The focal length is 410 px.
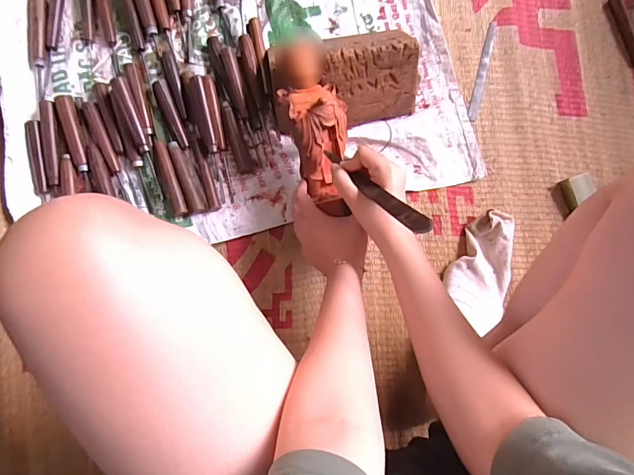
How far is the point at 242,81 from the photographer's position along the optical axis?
0.594 metres

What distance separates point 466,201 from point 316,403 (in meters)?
0.429

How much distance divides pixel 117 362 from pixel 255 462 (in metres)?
0.123

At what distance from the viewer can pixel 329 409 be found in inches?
11.75

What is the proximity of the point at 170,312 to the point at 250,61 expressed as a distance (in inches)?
17.34

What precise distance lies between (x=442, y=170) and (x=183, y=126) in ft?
1.276

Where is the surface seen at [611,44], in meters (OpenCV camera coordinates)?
(0.464, -0.305, 0.644)

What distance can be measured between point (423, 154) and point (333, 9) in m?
0.258

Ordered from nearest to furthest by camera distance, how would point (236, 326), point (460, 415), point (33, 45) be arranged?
point (236, 326), point (460, 415), point (33, 45)

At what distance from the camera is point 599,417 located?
315mm

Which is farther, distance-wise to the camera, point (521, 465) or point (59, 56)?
point (59, 56)

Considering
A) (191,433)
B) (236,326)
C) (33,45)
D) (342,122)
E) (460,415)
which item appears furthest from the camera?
(33,45)

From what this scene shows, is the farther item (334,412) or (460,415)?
(460,415)

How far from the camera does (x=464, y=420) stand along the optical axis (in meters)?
0.340

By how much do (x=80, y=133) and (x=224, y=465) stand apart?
512 millimetres

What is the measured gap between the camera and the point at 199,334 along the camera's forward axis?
282 millimetres

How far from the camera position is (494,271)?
1.975 feet

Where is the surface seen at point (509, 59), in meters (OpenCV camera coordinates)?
(0.299, -0.276, 0.634)

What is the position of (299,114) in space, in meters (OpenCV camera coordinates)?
(-0.022, -0.154, 0.511)

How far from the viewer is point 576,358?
32.6 cm

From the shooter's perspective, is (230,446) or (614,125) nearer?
(230,446)

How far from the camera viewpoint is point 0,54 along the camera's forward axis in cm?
55.2

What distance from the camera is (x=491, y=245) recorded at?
60.1cm
